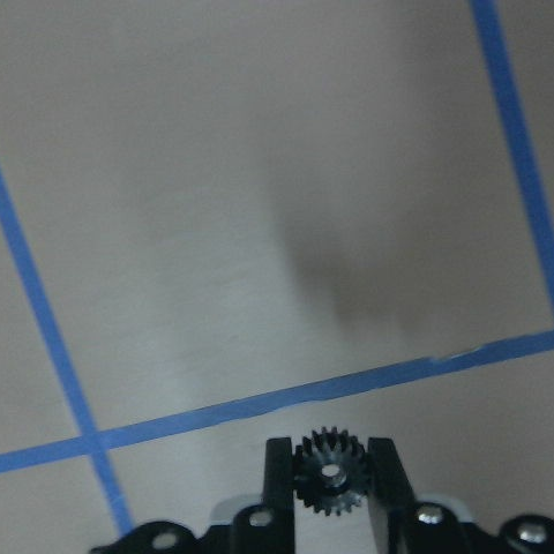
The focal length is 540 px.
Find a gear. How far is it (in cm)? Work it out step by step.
Position in the image: (332, 468)
Endpoints: (332, 429), (332, 511)
Size in the image = 511 - 429 = 82 px
Physical size: about 2.2 cm
Distance from the camera = focal length * physical size / size in the image = 540 * 2.2 / 82 = 14.5 cm
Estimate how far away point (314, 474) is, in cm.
13.4
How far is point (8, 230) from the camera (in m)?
0.254
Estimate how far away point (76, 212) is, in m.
0.249
